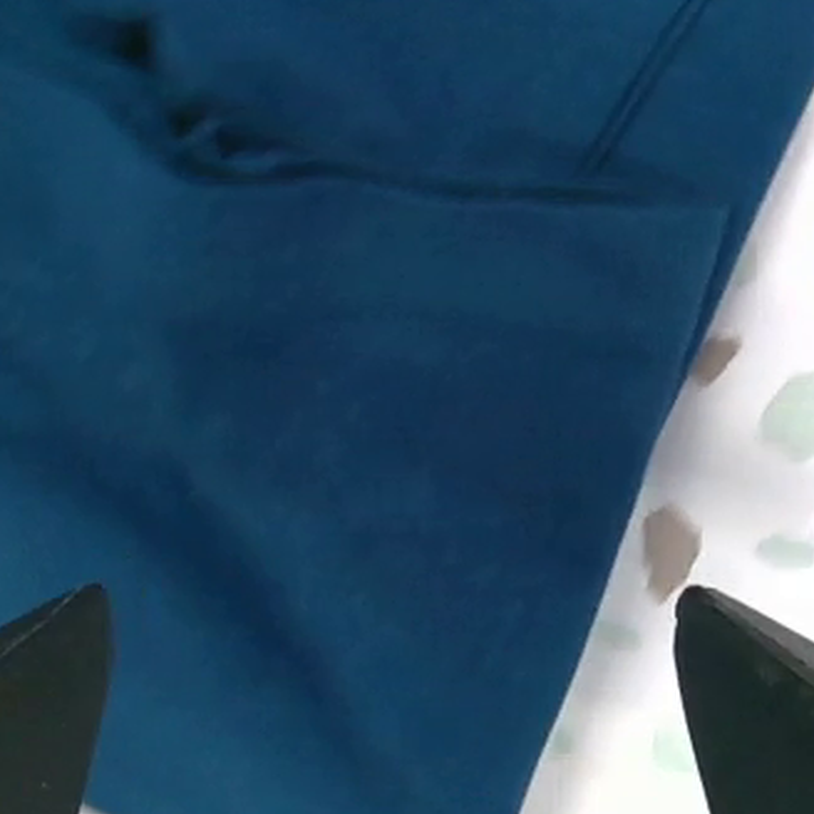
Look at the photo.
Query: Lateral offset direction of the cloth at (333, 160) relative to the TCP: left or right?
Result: Left
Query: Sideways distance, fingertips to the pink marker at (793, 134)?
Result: Not in this picture
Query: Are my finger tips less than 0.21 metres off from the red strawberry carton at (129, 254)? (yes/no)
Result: Not found
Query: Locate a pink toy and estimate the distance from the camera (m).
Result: Not in this picture
